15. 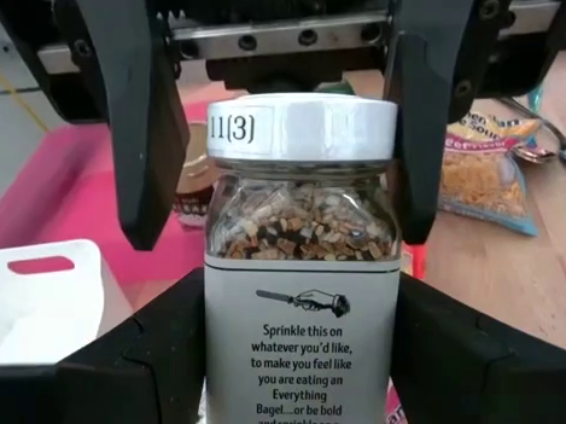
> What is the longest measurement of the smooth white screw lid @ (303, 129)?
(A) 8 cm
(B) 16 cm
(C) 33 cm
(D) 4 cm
(D) 4 cm
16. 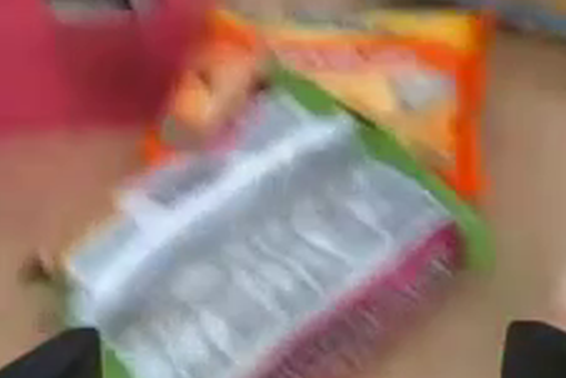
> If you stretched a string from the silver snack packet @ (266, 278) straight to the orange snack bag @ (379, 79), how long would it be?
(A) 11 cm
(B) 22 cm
(A) 11 cm
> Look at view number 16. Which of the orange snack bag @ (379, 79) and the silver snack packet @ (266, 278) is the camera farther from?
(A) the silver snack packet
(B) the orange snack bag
(B) the orange snack bag
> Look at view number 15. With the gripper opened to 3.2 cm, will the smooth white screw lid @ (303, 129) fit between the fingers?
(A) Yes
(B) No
(A) Yes
